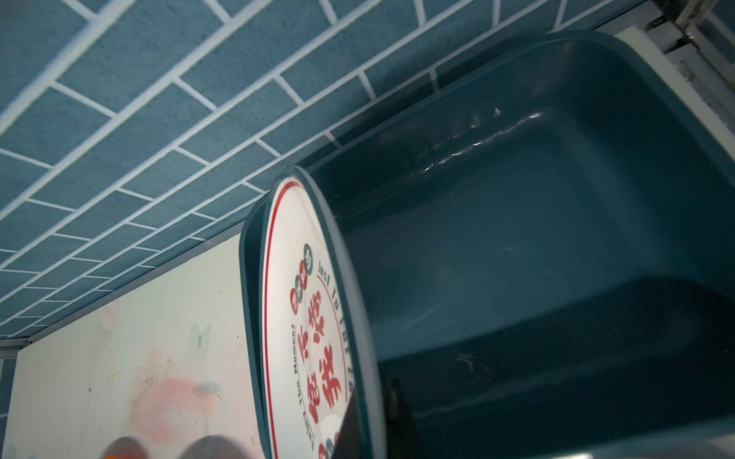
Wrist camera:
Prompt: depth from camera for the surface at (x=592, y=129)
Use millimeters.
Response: 222

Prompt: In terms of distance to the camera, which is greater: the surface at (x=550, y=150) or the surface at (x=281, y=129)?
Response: surface at (x=281, y=129)

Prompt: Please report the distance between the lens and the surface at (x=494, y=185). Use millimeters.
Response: 255

